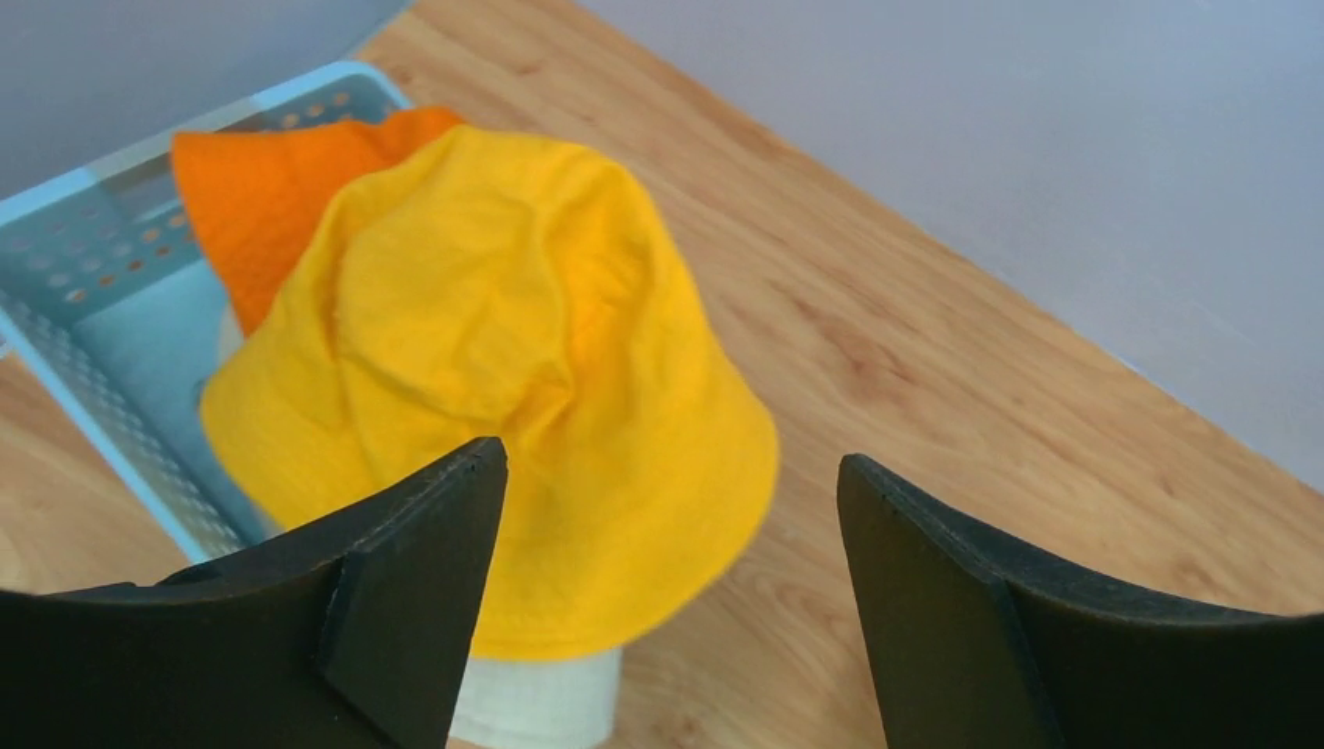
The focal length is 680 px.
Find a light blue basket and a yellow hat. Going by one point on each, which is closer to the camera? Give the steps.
Light blue basket: pixel (113, 295), depth: about 35.9 cm
Yellow hat: pixel (489, 311), depth: about 26.9 cm
Depths: 26.9 < 35.9
Closer: yellow hat
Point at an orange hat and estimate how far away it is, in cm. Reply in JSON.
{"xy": [259, 180], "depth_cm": 31.4}
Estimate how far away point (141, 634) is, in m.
0.049
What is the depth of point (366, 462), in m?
0.307
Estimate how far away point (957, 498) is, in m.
0.482
